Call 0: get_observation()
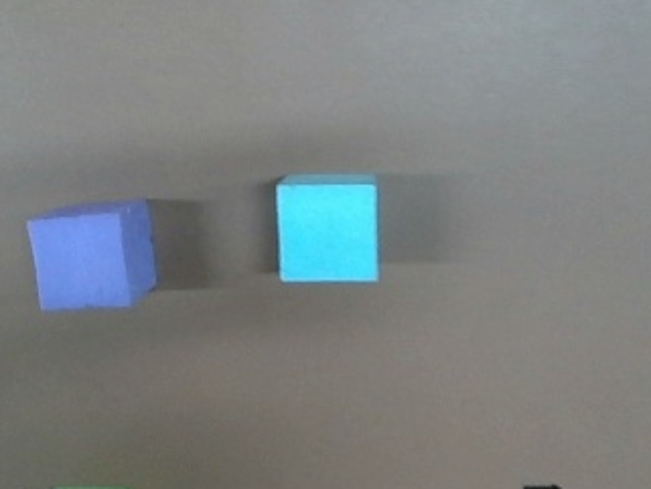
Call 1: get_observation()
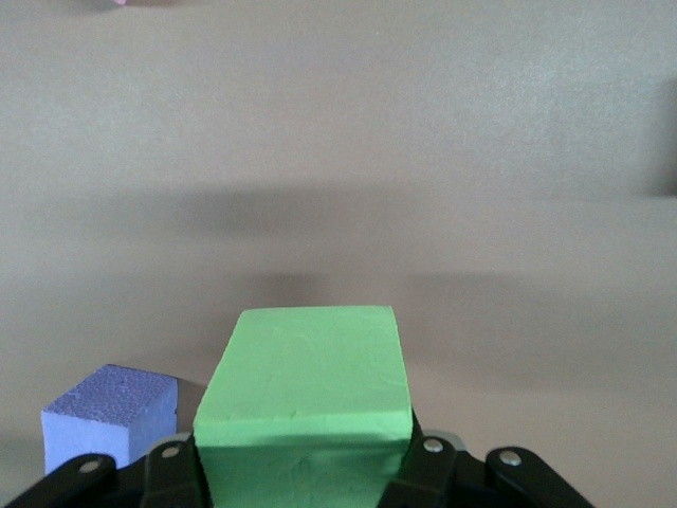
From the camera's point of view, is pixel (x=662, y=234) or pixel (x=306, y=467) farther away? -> Pixel (x=662, y=234).
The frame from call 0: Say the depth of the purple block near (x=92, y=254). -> Roughly 48.4 cm.
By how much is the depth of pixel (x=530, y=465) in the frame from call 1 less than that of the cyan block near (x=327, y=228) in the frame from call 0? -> 37.0 cm.
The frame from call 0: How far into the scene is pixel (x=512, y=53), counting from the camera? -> Roughly 49.9 cm.
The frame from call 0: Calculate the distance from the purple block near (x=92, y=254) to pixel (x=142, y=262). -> Roughly 4.5 cm.
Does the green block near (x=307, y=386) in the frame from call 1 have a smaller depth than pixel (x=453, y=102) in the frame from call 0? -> Yes.
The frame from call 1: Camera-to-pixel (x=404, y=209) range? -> Roughly 24.9 cm.
